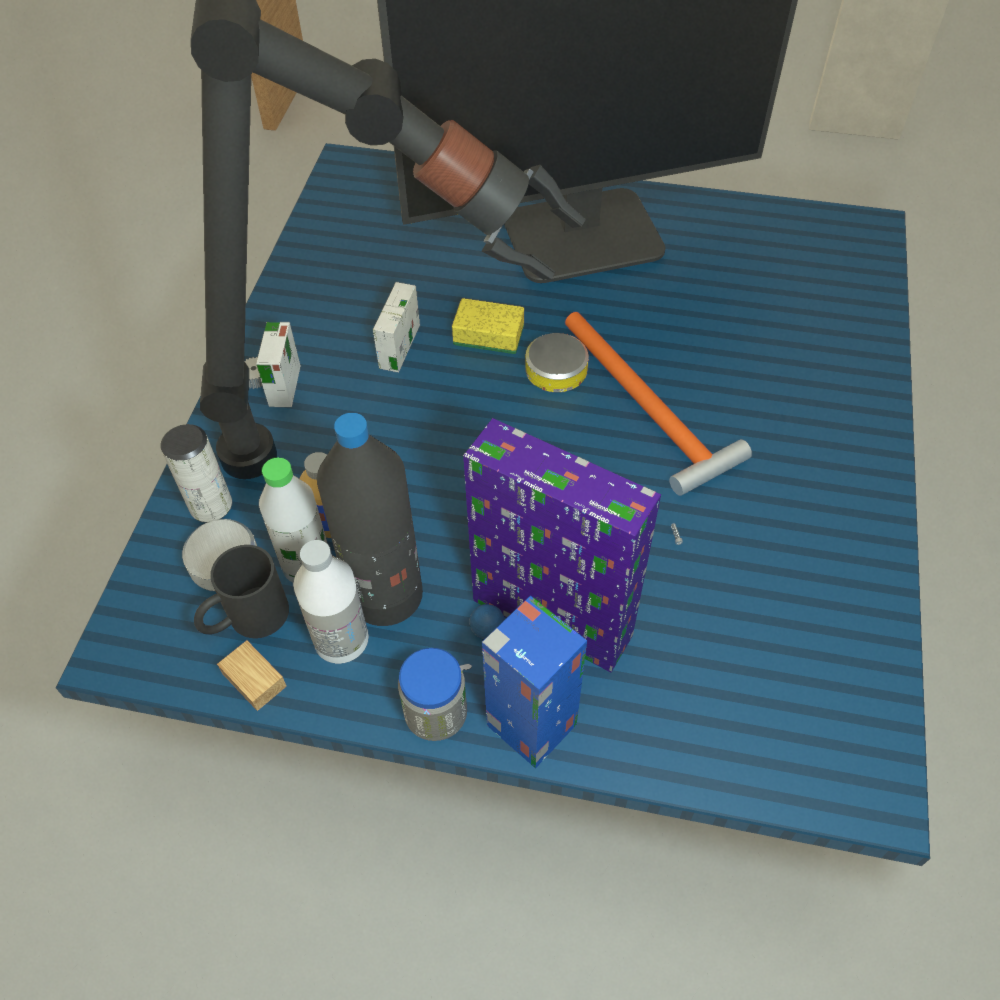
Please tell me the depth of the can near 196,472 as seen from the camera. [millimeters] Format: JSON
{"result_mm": 1172}

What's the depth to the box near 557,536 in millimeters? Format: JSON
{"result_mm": 975}

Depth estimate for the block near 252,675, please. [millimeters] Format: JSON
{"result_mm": 1108}

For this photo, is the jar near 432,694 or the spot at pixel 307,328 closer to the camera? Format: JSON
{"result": "jar near 432,694"}

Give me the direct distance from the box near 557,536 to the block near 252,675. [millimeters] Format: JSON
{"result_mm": 386}

